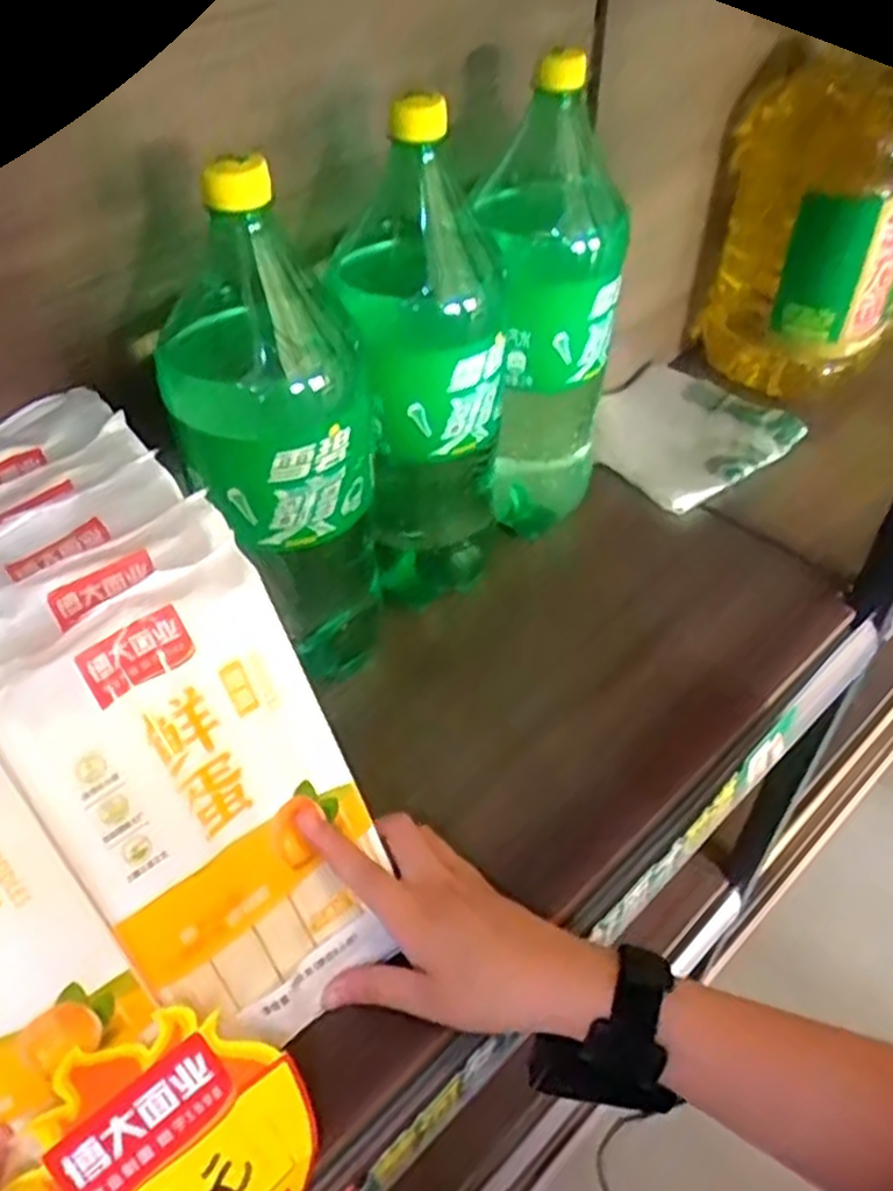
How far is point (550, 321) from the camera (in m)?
0.55
